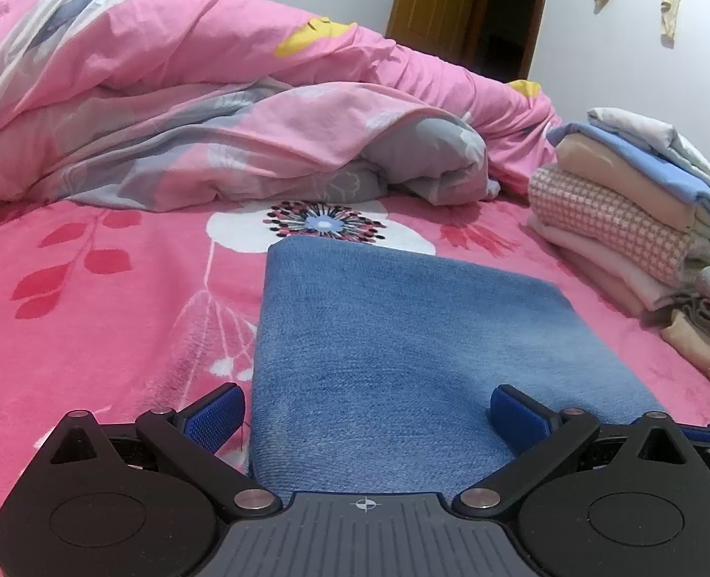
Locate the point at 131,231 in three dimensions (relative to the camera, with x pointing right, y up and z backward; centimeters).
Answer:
(-22.4, 5.8, -33.2)

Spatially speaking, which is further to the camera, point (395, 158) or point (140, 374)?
point (395, 158)

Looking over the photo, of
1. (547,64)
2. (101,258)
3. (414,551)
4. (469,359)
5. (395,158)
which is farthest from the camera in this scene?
(547,64)

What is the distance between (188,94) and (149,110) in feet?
0.165

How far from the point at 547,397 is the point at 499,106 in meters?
0.633

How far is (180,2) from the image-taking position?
12.57 inches

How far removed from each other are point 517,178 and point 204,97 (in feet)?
1.896

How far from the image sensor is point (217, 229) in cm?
37.0

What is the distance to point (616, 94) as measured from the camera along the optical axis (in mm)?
1170

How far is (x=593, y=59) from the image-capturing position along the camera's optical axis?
4.072 feet

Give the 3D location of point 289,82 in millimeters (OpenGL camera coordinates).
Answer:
(-88, 271, -446)

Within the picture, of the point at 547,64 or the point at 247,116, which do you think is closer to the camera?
the point at 247,116

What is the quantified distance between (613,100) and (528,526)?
5.788 feet

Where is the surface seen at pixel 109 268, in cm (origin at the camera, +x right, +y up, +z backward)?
(-20.2, 1.7, -26.9)

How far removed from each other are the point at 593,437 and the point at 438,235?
1.332 ft

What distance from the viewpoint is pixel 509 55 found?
182.9 centimetres

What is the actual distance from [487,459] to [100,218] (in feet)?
1.351

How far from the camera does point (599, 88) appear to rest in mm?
1249

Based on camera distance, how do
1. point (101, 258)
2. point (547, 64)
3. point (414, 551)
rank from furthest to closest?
1. point (547, 64)
2. point (101, 258)
3. point (414, 551)

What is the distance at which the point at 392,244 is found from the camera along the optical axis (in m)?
0.413

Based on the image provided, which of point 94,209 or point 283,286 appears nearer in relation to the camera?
point 283,286

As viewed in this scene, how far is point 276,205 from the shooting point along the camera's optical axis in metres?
0.442

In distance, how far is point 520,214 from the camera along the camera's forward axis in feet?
2.123
